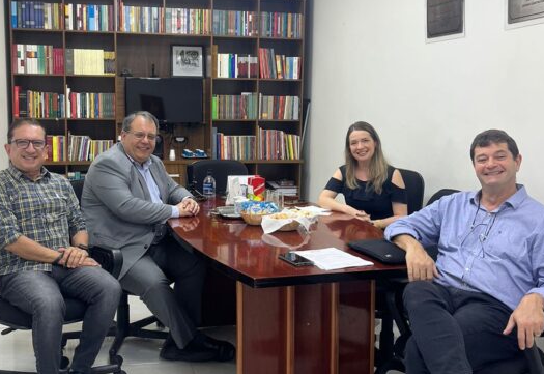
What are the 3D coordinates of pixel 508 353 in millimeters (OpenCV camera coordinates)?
(798, 564, 2086)

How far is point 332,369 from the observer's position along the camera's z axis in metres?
2.50

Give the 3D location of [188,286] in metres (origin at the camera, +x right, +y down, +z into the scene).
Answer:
(-0.44, 0.53, 3.19)

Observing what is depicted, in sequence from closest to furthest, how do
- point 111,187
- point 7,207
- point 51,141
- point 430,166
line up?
point 7,207 → point 111,187 → point 430,166 → point 51,141

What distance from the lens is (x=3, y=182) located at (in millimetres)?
2561

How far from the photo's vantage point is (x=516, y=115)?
2.98m

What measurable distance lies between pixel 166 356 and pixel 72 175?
2.74 m

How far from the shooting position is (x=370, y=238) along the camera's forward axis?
8.98 ft

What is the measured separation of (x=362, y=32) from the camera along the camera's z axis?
15.1 feet

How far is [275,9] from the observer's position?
234 inches

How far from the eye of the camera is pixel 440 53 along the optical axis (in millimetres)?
3626

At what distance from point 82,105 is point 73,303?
10.4 ft

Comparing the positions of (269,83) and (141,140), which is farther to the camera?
(269,83)

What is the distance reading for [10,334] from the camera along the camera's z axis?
3397 mm

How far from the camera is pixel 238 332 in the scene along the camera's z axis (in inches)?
92.9

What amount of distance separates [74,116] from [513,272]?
13.8 feet

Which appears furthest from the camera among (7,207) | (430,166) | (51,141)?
(51,141)

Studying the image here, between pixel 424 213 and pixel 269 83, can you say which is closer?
pixel 424 213

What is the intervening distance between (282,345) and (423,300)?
621mm

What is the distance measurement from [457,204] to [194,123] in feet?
12.0

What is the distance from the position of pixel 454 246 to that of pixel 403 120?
1.80 meters

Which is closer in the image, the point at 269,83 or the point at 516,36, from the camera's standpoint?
the point at 516,36

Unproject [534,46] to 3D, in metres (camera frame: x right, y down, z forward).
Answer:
(1.22, -0.66, 2.85)
